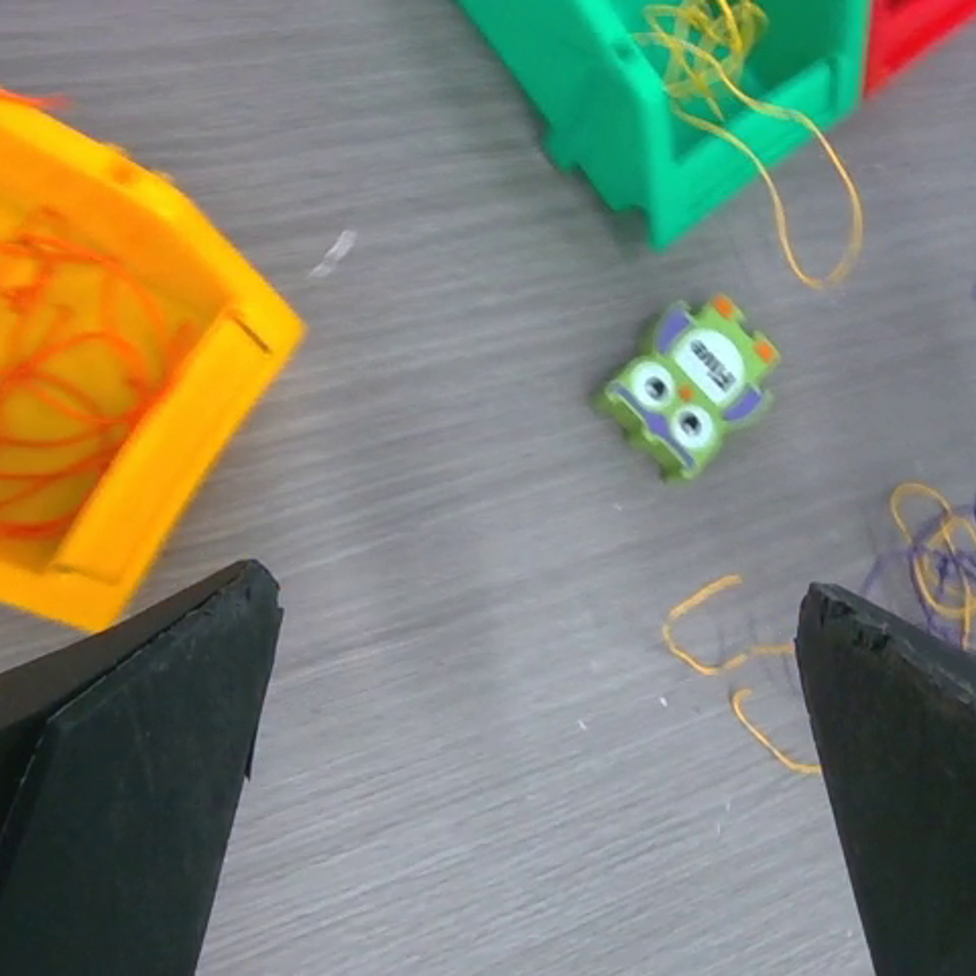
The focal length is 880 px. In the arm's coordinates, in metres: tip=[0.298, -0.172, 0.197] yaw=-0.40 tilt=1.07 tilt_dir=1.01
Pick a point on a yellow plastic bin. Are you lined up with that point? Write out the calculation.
Yellow plastic bin: at (5, 167)
Where the gripper would land if lowered vertically: (407, 622)
Offset right in the image ≈ -0.129 m
Offset up in the image ≈ 0.131 m
Image right, in the arm's axes = (cos(yaw), sin(yaw)) = (cos(-0.40), sin(-0.40)) = (0.921, -0.389)
Image up, in the arm's axes = (-sin(yaw), cos(yaw)) = (0.389, 0.921)
Move = offset right × image right + offset up × image up = -0.129 × (0.921, -0.389) + 0.131 × (0.389, 0.921) = (-0.068, 0.171) m
New position = tip + move = (0.298, -0.172) + (-0.068, 0.171) = (0.230, -0.001) m
Distance to move = √((-0.068)² + 0.171²) = 0.184 m
Lined up (within 0.02 m)? 0.184 ≥ 0.02, so no
